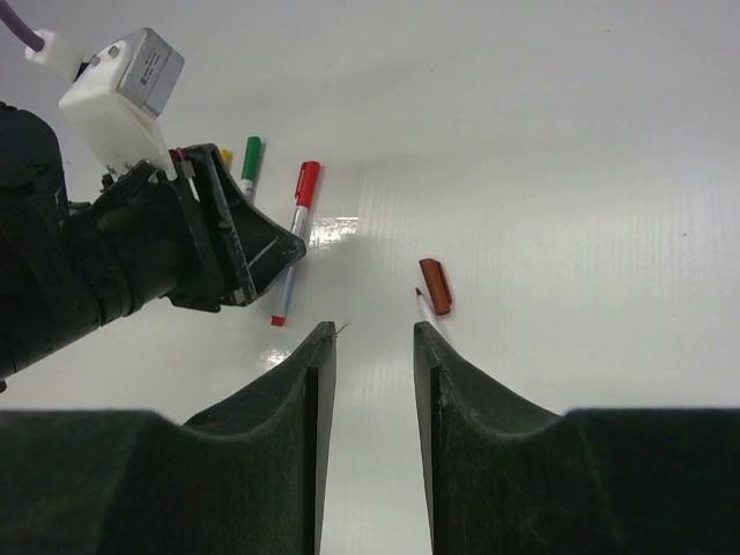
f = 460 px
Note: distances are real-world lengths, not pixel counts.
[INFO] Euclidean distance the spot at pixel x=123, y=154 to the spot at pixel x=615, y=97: 32.0cm.
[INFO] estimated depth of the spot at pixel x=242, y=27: 46.0cm.
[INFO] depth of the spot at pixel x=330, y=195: 37.7cm.
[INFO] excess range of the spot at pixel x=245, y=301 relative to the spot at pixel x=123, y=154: 4.1cm.
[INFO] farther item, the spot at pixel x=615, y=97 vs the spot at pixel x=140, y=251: The spot at pixel x=615, y=97.
